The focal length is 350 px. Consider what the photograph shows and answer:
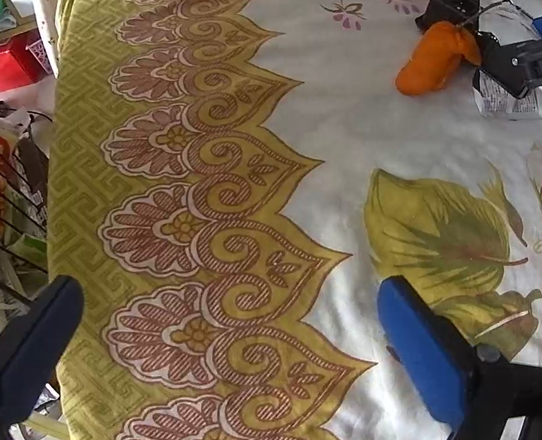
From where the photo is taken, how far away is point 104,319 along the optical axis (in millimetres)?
169

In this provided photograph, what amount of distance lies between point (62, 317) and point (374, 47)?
0.866 ft

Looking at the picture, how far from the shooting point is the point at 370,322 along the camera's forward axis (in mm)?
174

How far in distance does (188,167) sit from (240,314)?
0.298 ft

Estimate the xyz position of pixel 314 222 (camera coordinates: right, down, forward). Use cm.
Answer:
(2.4, 0.2, 19.2)

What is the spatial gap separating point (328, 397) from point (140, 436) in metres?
0.097

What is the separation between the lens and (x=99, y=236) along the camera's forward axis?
0.606ft

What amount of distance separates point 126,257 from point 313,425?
13.4cm

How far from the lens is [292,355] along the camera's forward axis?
0.169 m

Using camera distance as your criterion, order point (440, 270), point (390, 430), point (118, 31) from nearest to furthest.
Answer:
point (390, 430) < point (440, 270) < point (118, 31)

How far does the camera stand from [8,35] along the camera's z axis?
0.437 meters

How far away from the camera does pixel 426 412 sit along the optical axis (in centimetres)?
15.7

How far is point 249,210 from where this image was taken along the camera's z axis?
0.637 feet

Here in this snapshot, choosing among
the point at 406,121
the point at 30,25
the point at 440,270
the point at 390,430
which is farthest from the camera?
the point at 30,25

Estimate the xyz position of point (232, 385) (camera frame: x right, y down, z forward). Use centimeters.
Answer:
(-1.7, 8.3, 16.2)

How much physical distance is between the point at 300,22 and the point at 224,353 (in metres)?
0.242

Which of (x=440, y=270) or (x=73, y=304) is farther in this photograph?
(x=440, y=270)

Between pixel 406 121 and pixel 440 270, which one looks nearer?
pixel 440 270

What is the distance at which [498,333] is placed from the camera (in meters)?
0.171

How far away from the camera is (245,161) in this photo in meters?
0.203

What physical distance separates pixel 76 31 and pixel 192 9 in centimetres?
10.8

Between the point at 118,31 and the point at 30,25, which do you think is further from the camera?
the point at 30,25

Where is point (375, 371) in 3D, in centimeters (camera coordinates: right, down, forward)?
(5.6, 7.9, 16.6)
